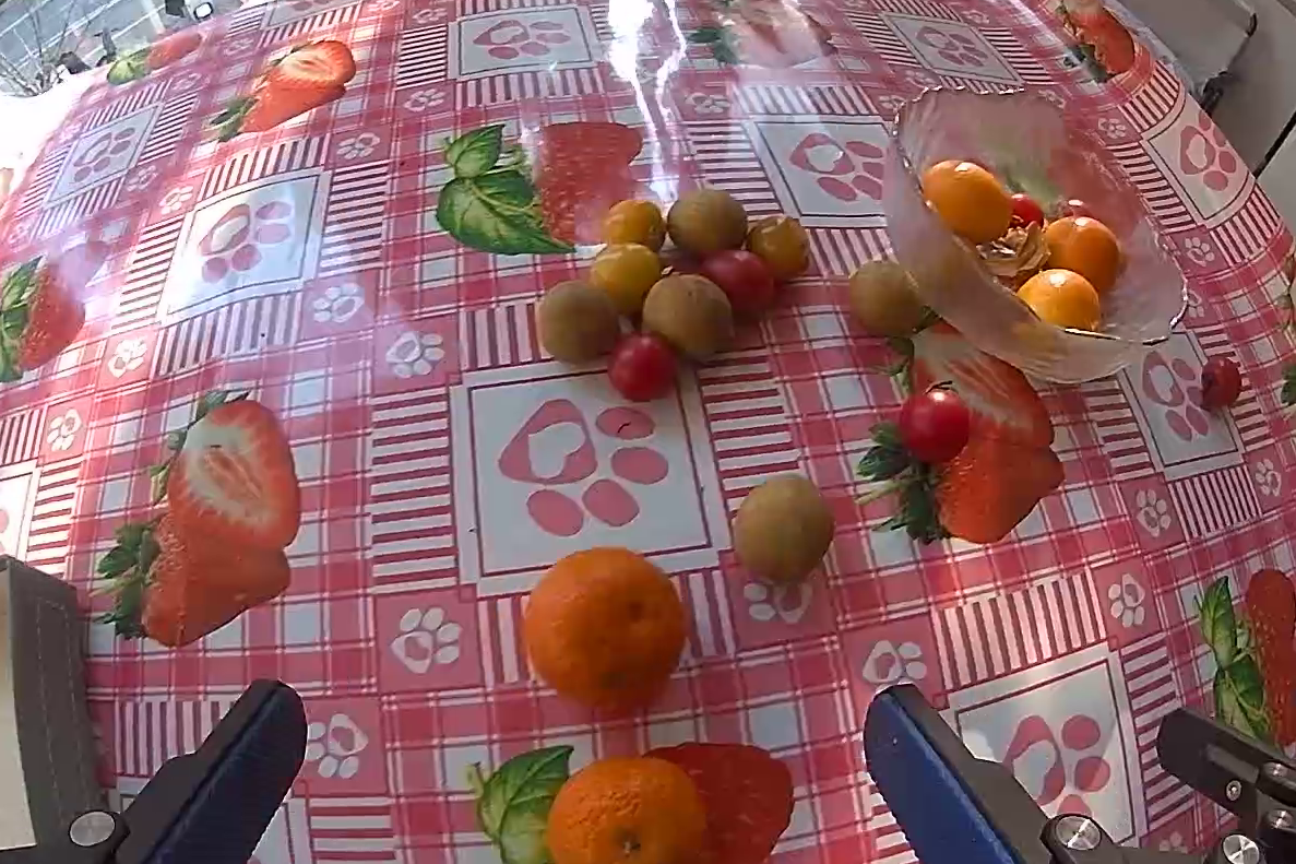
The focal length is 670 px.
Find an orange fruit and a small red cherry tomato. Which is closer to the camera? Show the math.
Orange fruit: at (626, 827), depth ≈ 13.2 cm
Small red cherry tomato: at (643, 364), depth ≈ 19.2 cm
Compare the depths: 13.2 < 19.2
Closer to the camera: orange fruit
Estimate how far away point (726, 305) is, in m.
0.195
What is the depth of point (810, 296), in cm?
21.8
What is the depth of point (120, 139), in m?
0.289
